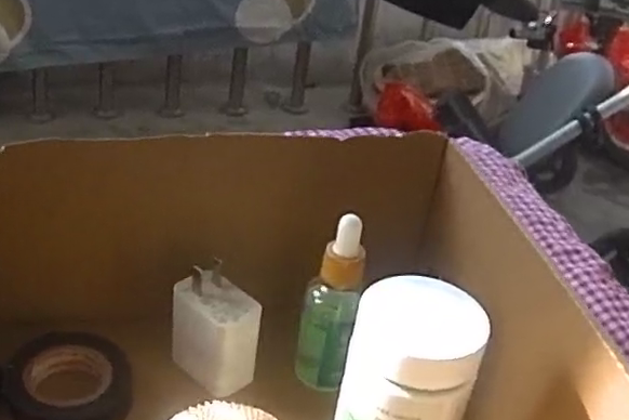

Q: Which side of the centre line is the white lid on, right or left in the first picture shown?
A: Right
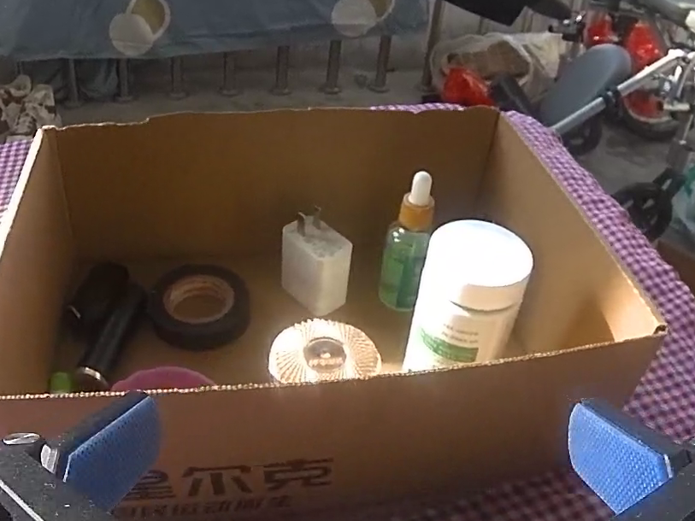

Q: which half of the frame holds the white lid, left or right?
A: Right
